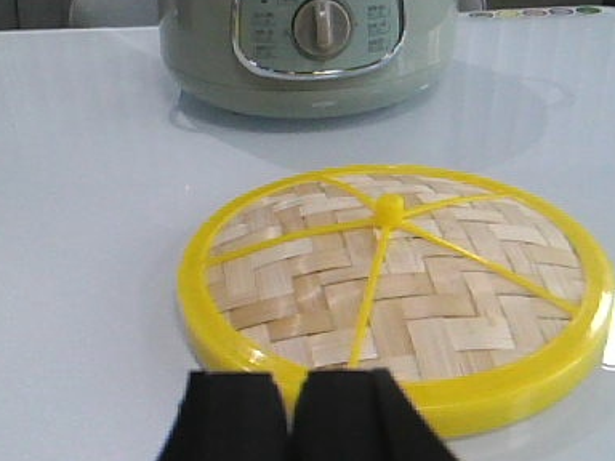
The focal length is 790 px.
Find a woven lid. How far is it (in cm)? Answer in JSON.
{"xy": [444, 279], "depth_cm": 37.1}
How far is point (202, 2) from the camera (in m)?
0.563
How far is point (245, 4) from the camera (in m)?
0.542
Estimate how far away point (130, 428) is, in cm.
34.3
